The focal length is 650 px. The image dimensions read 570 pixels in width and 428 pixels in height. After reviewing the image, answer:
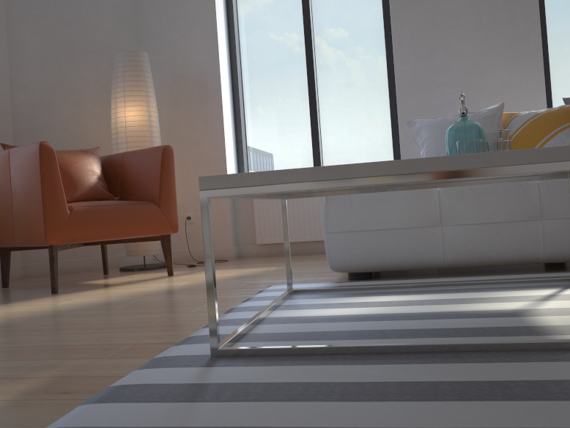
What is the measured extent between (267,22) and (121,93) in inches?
59.4

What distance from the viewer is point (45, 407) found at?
125cm

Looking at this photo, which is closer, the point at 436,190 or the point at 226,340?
the point at 226,340

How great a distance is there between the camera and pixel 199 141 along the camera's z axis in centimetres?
498

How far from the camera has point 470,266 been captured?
292cm

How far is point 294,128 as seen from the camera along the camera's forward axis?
532cm

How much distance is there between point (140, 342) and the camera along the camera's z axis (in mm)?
1858

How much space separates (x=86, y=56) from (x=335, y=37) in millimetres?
1971

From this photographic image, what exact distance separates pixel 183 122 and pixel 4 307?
2.44 m

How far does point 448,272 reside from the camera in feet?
10.2

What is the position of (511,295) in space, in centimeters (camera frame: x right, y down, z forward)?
(75, 27, 220)

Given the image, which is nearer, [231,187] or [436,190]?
[231,187]

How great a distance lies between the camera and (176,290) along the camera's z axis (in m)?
3.12

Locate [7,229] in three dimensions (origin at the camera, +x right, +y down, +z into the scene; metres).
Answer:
(-1.56, 0.09, 3.60)

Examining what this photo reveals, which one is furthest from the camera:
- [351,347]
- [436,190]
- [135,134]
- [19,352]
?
[135,134]

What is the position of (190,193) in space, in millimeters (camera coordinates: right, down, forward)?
(-729, -156, 5000)

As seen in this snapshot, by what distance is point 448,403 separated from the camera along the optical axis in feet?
3.59

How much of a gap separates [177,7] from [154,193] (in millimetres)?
1886

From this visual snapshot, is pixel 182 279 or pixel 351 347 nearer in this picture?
pixel 351 347

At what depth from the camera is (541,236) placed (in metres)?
2.81

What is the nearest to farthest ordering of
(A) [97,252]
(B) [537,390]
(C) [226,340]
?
(B) [537,390] → (C) [226,340] → (A) [97,252]

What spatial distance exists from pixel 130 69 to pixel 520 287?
313 cm

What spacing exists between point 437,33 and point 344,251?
2.38 meters
